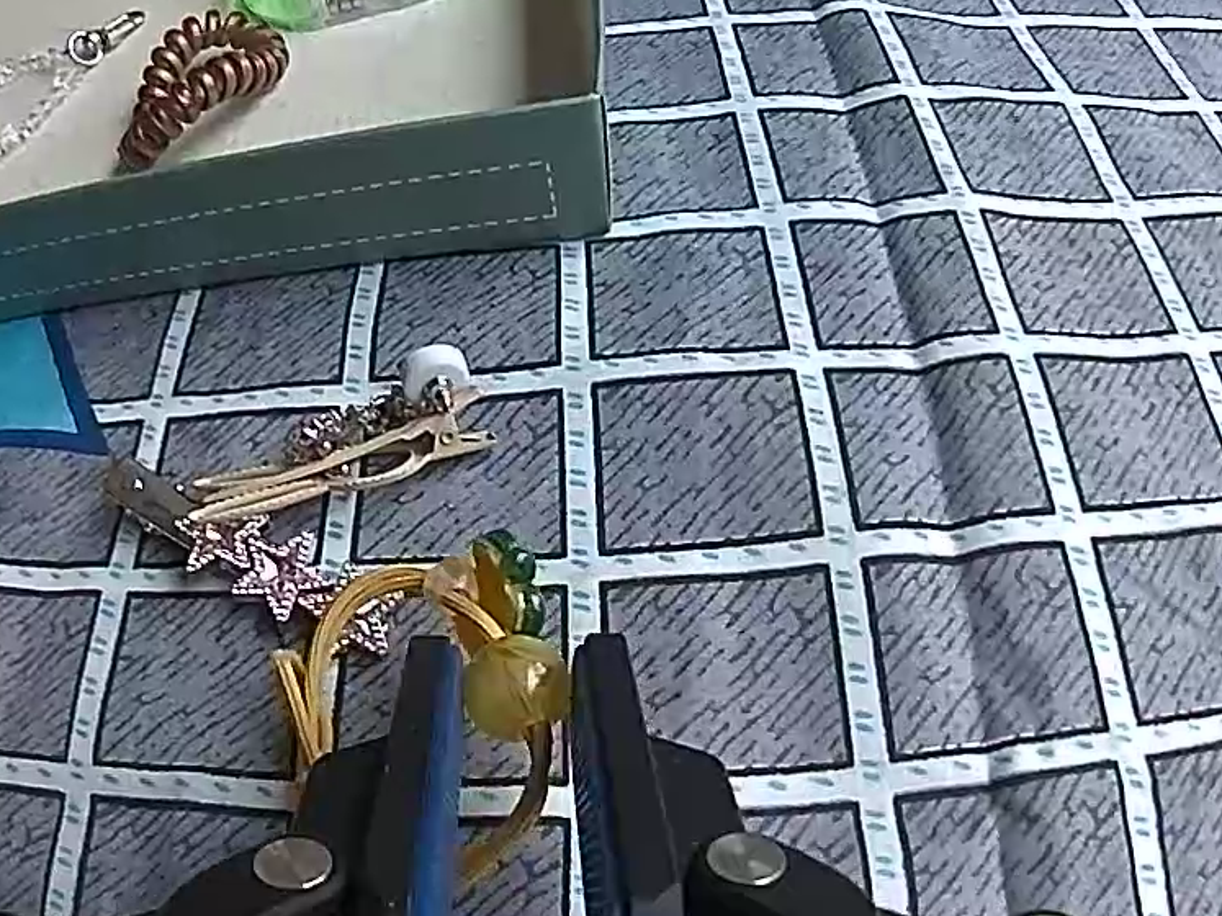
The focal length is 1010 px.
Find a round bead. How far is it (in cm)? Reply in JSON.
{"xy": [512, 684], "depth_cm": 12.1}
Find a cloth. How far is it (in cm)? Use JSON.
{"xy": [1067, 426], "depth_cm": 16.3}
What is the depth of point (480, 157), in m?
0.190
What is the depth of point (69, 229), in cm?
20.0
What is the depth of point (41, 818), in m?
0.151
